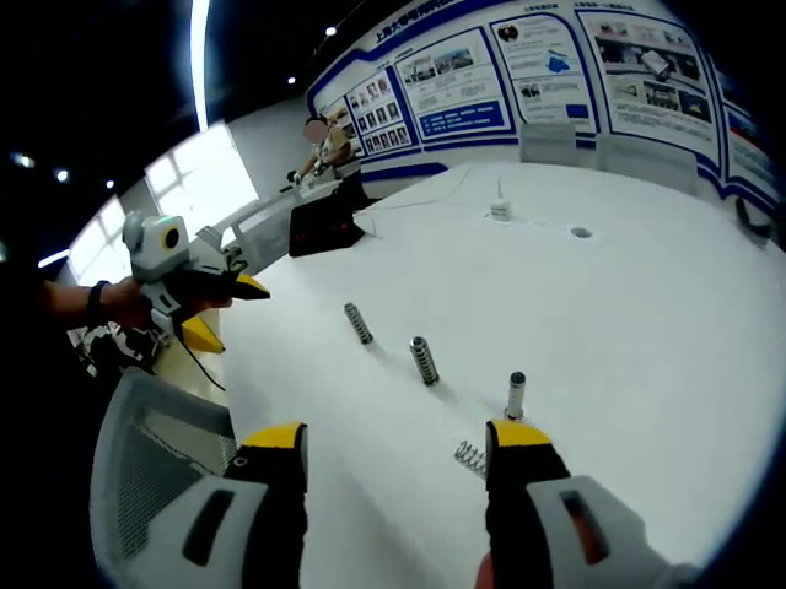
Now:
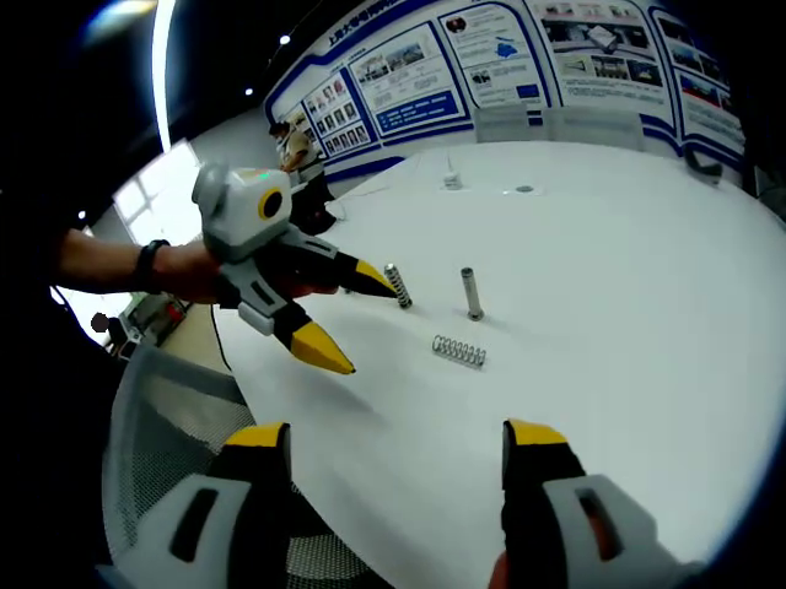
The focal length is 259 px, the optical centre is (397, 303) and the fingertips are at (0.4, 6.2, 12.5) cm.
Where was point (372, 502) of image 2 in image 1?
out of view
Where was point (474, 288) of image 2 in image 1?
[520, 398]
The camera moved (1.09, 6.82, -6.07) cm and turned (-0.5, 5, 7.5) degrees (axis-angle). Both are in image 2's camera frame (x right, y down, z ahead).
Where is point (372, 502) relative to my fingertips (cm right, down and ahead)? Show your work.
In image 1: out of view, so can't triangulate
Estimated depth ≈ 15.2 cm
Right of the camera ≈ -1.9 cm
Down from the camera ≈ 15.0 cm
From the fingertips = (right, down, depth) - fingertips = (-1.9, 15.0, 15.2) - (0.4, 6.2, 12.5) = (-2.3, 8.8, 2.7) cm
Is that point where the fingertips would close? no
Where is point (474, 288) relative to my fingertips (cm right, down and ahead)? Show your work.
In image 1: (520, 398)
Lens distortion: too large to triangulate
Estimated depth ≈ 23.2 cm
Right of the camera ≈ 7.1 cm
Down from the camera ≈ -1.4 cm
From the fingertips = (right, down, depth) - fingertips = (7.1, -1.4, 23.2) - (0.4, 6.2, 12.5) = (6.7, -7.6, 10.7) cm
Is that point where the fingertips would close? no
